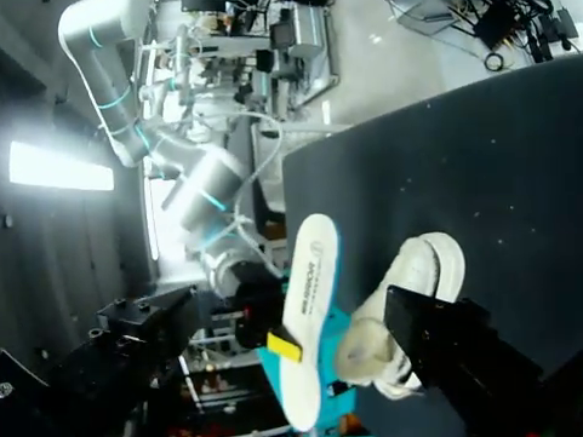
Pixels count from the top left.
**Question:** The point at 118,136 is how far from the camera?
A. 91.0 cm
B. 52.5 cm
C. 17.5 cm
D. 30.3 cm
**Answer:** B.

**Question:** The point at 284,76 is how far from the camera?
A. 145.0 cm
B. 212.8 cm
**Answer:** B.

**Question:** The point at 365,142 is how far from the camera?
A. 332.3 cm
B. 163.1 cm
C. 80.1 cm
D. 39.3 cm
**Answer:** D.

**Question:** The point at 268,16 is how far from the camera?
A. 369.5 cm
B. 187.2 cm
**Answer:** B.

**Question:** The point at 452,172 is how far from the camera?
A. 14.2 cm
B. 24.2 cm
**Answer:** B.

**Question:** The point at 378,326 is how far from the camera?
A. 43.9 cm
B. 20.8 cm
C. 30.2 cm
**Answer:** C.

